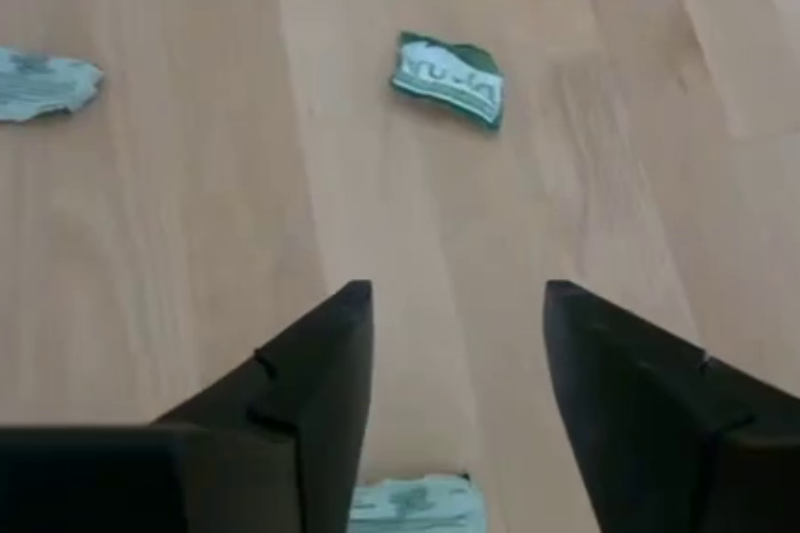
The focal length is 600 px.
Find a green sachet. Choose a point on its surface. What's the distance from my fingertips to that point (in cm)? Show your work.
Where the fingertips would meet: pixel (455, 303), depth ≈ 10.9 cm
Green sachet: pixel (446, 73), depth ≈ 24.5 cm
Forward = object depth - fingertip depth = 24.5 - 10.9 = 13.6 cm
Right of the fingertips ≈ 0.9 cm
Down from the fingertips ≈ -7.0 cm
Total distance = √(forward² + right² + down²) = √(13.6² + 0.9² + (-7.0)²) = 15.3 cm
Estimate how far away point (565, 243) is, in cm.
24.1
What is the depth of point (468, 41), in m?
0.261
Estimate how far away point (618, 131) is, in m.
0.259
